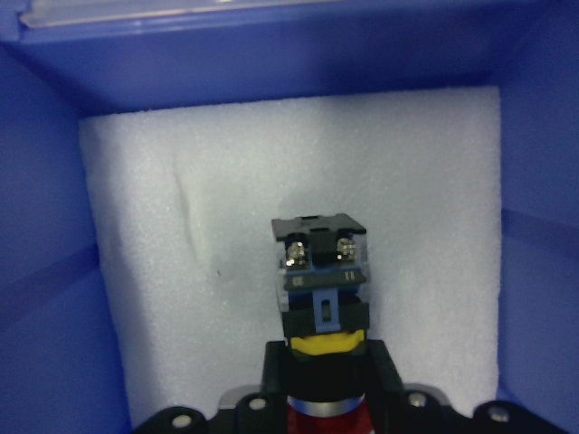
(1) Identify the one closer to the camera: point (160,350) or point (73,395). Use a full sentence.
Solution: Comparing how far point (160,350) and point (73,395) are from the camera, the nearer is point (73,395).
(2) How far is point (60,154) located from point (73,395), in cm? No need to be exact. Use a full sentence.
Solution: A straight line from point (60,154) to point (73,395) would be 9 cm long.
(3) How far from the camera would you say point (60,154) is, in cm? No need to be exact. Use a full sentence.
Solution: The distance from the camera to point (60,154) is 16 cm.
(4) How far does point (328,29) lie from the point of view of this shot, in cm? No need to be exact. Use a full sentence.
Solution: The camera depth at point (328,29) is 14 cm.
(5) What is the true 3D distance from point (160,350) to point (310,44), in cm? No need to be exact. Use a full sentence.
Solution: The distance of point (160,350) from point (310,44) is about 14 cm.
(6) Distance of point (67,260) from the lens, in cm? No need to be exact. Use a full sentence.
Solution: In this image, the depth of point (67,260) is roughly 16 cm.
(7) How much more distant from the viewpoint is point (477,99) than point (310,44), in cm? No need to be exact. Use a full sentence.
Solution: Compared with point (310,44), point (477,99) is farther from the lens by 3 cm.
